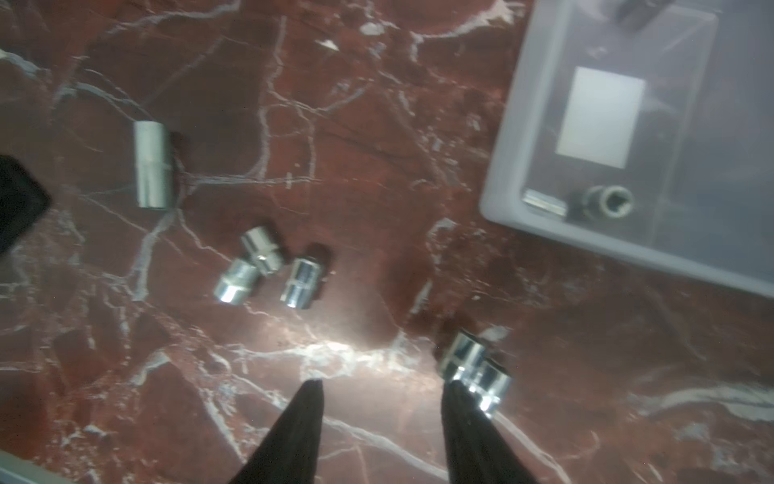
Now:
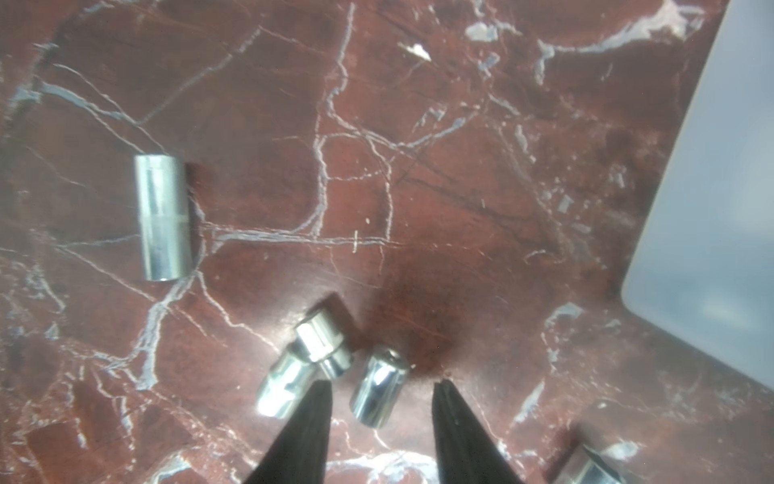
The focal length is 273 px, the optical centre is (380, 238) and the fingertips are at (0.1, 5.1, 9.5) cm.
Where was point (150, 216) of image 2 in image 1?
[144, 162]
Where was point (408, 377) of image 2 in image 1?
[329, 280]
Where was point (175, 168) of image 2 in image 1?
[162, 131]
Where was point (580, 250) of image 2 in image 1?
[450, 178]
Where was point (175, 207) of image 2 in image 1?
[161, 157]
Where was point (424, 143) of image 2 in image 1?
[335, 107]
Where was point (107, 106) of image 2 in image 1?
[119, 95]
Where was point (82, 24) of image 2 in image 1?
[105, 41]
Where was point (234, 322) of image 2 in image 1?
[203, 245]
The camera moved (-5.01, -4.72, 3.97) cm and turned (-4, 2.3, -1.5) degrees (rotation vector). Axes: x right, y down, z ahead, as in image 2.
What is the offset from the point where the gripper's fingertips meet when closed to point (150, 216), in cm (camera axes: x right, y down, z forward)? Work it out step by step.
In image 1: (144, 162)
Lens distortion: small
Corrected for the turn = (144, 162) rotated by (4, -2.3, 1.5) degrees = (121, 131)
Parallax in y = 131 − 216 = -85 px
Pixels from centre = 131 − 238 = -107 px
Depth = (focal length × move down − pixels from centre × move ahead) ÷ parallax = (273 × (-4.72) − (-107) × 3.97) ÷ (-85) = (-1288.56 − (-424.79)) ÷ (-85) = -863.77 ÷ (-85) = 10.2 cm
Right of the camera = (x − centre x) × depth ÷ focal length = (150 − 380) × 10.2 ÷ 273 = -8.6 cm
Down from the camera = (y − centre y) × depth ÷ focal length = (216 − 238) × 10.2 ÷ 273 = -0.8 cm
Offset = (right, down, depth) − fingertips = (-8.6, -0.8, 10.2) − (0.1, 5.1, 9.5) = (-8.7, -5.9, 0.7) cm
If I closed now, would that point be between the fingertips? no
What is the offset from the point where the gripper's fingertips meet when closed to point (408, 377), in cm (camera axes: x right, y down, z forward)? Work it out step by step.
In image 1: (329, 280)
Lens distortion: small
Corrected for the turn = (329, 280) rotated by (4, -2.3, 1.5) degrees = (317, 259)
Parallax in y = 259 − 377 = -118 px
Pixels from centre = 259 − 238 = 21 px
Depth = (focal length × move down − pixels from centre × move ahead) ÷ parallax = (273 × (-4.72) − 21 × 3.97) ÷ (-118) = (-1288.56 − 83.37) ÷ (-118) = -1371.93 ÷ (-118) = 11.6 cm
Right of the camera ≈ 1.2 cm
Down from the camera ≈ 5.5 cm
Offset = (right, down, depth) − fingertips = (1.2, 5.5, 11.6) − (0.1, 5.1, 9.5) = (1.1, 0.4, 2.1) cm
If I closed now, would that point be between the fingertips? no
